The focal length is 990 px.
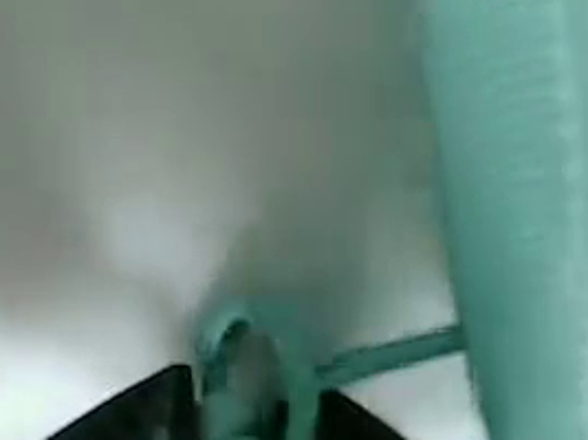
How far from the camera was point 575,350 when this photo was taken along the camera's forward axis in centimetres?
12.5

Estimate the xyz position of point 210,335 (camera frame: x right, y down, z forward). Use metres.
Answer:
(-0.012, 0.016, 0.136)

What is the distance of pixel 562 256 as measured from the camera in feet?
0.390

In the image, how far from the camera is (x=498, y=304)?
0.405ft

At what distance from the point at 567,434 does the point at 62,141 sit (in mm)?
76

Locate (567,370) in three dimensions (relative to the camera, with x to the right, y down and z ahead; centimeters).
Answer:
(3.4, 1.9, 12.6)

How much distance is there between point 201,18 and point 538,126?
1.60 inches

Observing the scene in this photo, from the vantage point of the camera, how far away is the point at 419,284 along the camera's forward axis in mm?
132

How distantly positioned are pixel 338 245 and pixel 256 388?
0.022 m

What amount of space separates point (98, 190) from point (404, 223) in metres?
0.040

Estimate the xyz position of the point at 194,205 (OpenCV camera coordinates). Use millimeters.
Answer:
(-13, -2, 129)

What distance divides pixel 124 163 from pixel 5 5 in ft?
0.078

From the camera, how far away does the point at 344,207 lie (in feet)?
0.418

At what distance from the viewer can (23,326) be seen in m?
0.141

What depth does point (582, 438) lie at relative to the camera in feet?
0.430

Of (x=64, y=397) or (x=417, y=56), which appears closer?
(x=417, y=56)

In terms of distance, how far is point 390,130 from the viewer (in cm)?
12.2

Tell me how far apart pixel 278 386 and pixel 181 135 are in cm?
3.6

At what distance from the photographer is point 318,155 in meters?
0.124
